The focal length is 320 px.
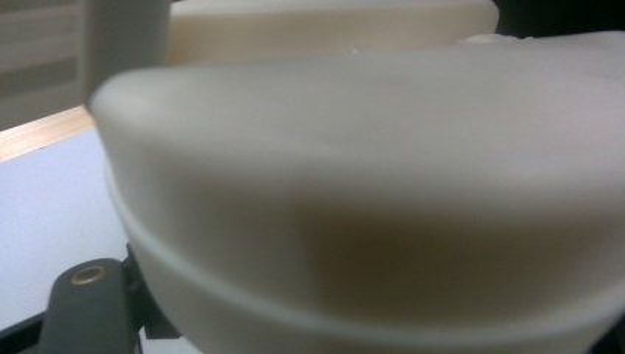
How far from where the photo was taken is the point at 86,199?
0.613ft

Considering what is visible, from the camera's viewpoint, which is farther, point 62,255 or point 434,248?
point 62,255

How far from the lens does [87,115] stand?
1.033ft

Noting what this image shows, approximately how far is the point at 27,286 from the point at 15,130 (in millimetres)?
226

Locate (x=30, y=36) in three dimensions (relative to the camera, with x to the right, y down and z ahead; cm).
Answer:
(-90.5, -45.2, 101.9)

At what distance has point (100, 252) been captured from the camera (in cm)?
15.7

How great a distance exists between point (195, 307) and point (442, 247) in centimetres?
4.4

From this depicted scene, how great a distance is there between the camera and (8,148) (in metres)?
0.266

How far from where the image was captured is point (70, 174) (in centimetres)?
20.5

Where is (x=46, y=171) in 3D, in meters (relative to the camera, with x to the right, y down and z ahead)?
(-0.173, -0.004, 0.206)

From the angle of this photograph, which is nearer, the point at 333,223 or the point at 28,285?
the point at 333,223

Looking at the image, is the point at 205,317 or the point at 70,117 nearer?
the point at 205,317

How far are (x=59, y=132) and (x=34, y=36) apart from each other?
3.538ft

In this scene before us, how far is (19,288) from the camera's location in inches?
5.54

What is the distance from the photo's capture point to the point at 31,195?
0.188 meters

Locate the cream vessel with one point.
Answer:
[369, 192]

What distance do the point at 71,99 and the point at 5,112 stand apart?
18.5cm

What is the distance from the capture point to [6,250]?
157 mm
